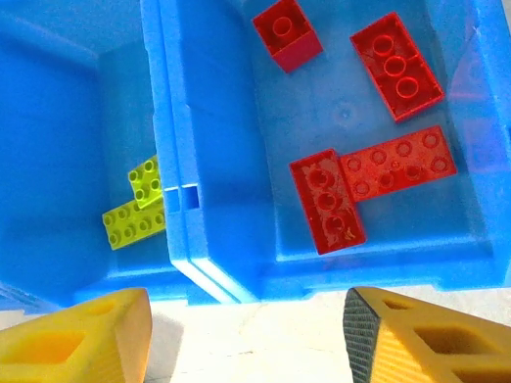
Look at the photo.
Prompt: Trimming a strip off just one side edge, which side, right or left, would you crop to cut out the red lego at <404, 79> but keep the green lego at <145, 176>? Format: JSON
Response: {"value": "right"}

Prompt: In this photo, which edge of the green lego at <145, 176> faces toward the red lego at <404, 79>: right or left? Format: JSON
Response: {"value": "right"}

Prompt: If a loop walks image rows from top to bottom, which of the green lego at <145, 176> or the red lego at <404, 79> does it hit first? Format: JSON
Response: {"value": "the red lego"}

